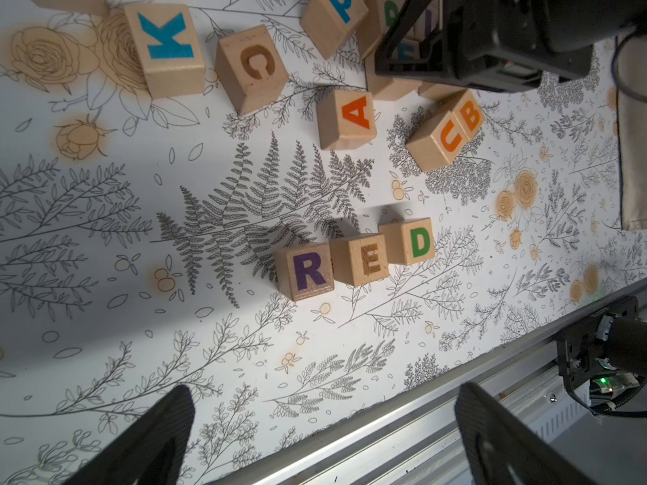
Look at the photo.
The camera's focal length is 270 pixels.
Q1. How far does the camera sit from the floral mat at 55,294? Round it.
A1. about 14 centimetres

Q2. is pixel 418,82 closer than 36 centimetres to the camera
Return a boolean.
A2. true

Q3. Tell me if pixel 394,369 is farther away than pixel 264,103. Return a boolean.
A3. true

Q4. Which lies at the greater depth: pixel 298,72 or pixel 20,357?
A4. pixel 298,72

